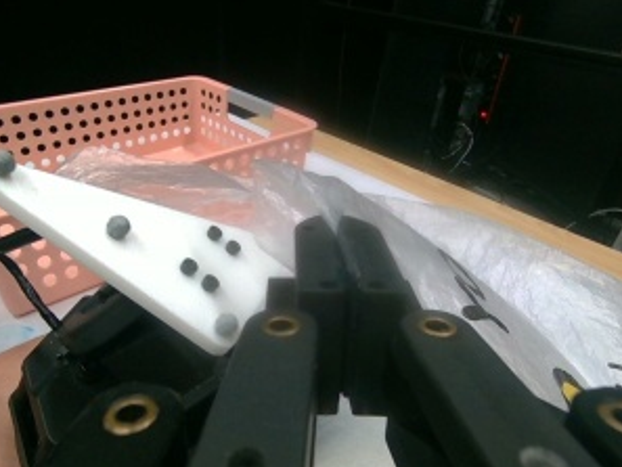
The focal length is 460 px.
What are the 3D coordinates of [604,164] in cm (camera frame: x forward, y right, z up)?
(153.6, 97.0, 22.9)

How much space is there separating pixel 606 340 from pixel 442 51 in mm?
1461

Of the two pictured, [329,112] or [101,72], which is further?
[329,112]

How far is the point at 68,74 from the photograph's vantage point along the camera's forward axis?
1086mm

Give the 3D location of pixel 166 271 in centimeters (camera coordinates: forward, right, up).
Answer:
(11.4, -3.7, -1.0)

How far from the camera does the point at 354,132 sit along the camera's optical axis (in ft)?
4.965

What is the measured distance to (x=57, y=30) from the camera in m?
1.037

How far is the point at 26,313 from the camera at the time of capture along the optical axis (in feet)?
0.977

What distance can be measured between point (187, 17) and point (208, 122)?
3.029 feet

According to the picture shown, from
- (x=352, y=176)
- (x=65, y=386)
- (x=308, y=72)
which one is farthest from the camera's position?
(x=308, y=72)

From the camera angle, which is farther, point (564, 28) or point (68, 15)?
point (564, 28)

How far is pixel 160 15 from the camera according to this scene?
1220mm

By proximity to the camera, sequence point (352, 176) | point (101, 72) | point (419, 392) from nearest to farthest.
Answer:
point (419, 392) → point (352, 176) → point (101, 72)

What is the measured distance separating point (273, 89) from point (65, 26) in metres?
0.676

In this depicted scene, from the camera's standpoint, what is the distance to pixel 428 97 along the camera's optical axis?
1622 mm

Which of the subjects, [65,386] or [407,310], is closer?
[407,310]

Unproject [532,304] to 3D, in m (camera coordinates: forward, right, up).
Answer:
(0.322, 0.155, -0.050)

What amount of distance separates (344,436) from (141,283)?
17.2 cm

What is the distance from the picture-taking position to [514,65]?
180.0cm

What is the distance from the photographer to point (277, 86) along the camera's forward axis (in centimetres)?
155.4

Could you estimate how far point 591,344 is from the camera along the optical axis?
29.4 centimetres

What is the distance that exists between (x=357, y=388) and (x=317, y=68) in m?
1.491

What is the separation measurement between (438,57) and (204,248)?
1.627 m
